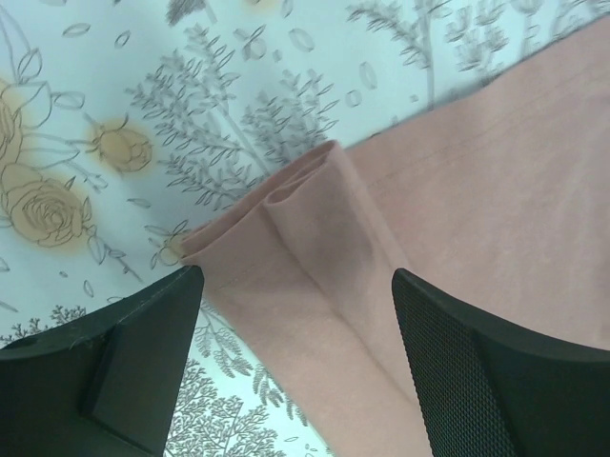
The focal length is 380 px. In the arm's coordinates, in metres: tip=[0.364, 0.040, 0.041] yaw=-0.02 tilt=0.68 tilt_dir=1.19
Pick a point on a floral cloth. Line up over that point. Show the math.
Floral cloth: pixel (147, 111)
Spot straight below the gripper: (282, 261)
Gap right in the image ~ -0.052 m
Gap up in the image ~ 0.063 m
Image right, in the arm's axes = (cos(yaw), sin(yaw)) = (cos(-0.02), sin(-0.02)) = (1.000, -0.020)
Image up, in the arm's axes = (-sin(yaw), cos(yaw)) = (0.020, 1.000)
Move = gap right * image right + gap up * image up = -0.052 * (1.000, -0.020) + 0.063 * (0.020, 1.000) = (-0.051, 0.064) m
New position = tip + move = (0.364, 0.040) + (-0.051, 0.064) = (0.313, 0.104) m
Length of the move = sqrt((-0.051)**2 + 0.064**2) = 0.082 m
Lined up to begin with (within 0.02 m)? 0.082 >= 0.02, so no
